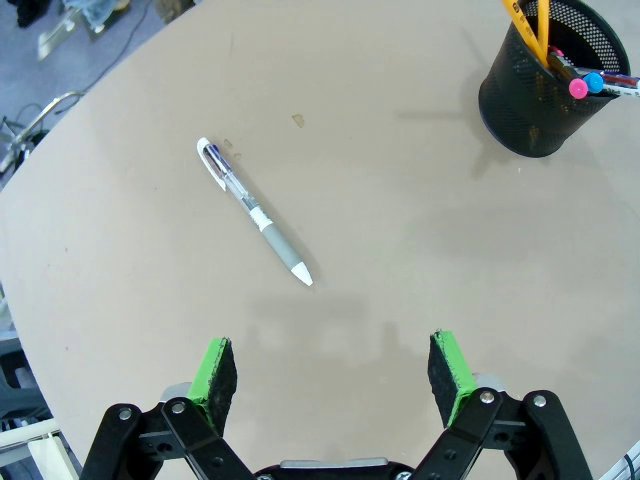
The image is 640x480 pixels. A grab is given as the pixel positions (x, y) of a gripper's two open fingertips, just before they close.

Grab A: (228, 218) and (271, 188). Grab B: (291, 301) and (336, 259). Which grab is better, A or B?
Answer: A

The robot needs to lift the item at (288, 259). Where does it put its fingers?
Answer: [[235, 219], [269, 191]]

